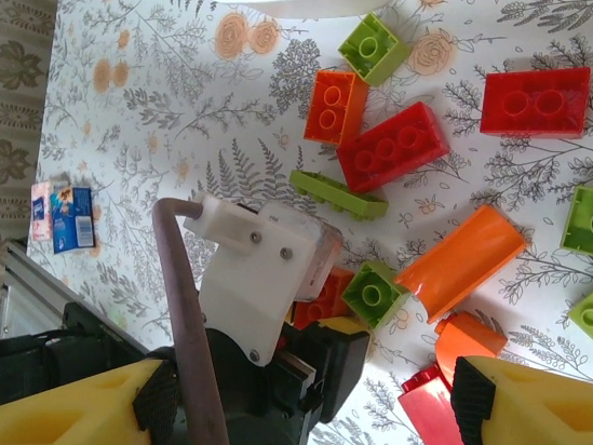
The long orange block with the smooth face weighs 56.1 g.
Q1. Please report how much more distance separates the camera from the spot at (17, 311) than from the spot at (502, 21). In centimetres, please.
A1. by 40.7 centimeters

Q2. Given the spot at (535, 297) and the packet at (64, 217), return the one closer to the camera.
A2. Pretty sure it's the spot at (535, 297).

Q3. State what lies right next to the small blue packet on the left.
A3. a small pink and white packet

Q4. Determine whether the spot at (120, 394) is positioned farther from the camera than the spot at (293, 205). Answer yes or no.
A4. no

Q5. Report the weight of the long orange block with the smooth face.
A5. The long orange block weighs 56.1 g.

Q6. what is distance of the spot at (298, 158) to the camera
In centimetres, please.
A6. The spot at (298, 158) sits about 32.7 centimeters away.

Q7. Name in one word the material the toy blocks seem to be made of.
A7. plastic

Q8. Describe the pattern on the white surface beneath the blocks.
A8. grey leafy branches and peach flowers

